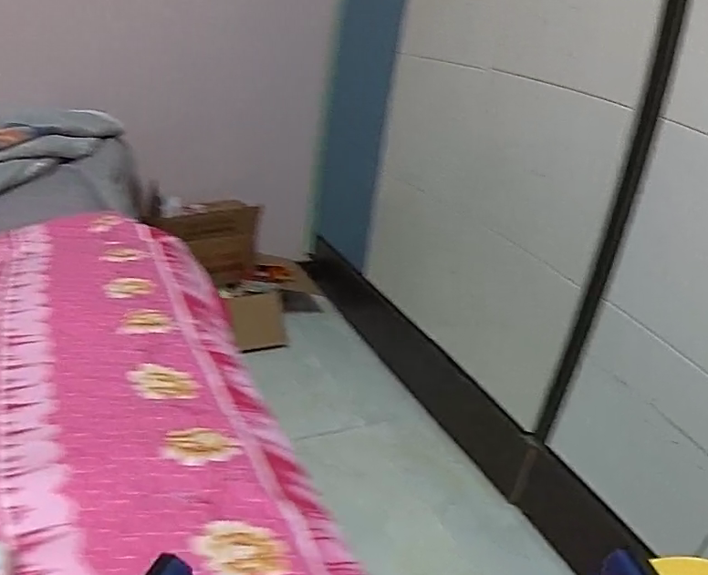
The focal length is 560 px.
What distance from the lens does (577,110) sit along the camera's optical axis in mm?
871

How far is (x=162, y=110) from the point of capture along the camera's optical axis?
1.53m

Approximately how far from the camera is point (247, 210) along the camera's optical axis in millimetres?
1491

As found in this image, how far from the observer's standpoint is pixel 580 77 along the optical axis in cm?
85.2

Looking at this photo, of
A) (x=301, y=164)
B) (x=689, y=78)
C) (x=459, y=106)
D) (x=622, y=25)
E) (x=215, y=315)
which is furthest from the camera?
(x=301, y=164)

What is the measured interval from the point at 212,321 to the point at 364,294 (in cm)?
107.1

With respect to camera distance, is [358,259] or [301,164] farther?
[301,164]

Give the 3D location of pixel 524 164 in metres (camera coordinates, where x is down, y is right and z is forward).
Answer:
(-0.239, 0.309, 1.000)

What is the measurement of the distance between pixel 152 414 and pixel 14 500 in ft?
0.40

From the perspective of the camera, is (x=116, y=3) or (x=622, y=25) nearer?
(x=622, y=25)

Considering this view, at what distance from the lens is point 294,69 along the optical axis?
1647mm

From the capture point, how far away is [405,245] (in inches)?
54.83

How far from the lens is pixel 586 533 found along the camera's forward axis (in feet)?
2.95

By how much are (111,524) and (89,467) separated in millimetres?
52

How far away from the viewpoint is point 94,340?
456 mm

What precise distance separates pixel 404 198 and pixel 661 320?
758 millimetres

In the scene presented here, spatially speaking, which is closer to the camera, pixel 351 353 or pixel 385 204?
pixel 385 204

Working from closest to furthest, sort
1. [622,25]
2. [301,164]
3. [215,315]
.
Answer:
[215,315] < [622,25] < [301,164]

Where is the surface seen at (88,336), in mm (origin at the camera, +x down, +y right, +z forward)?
(34, -236, 459)

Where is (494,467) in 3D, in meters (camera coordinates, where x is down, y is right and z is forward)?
(0.387, 0.306, 1.142)

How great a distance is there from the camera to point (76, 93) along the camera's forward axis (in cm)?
139.5

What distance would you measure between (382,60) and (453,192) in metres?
0.48

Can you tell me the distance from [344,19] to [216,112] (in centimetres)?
47.3
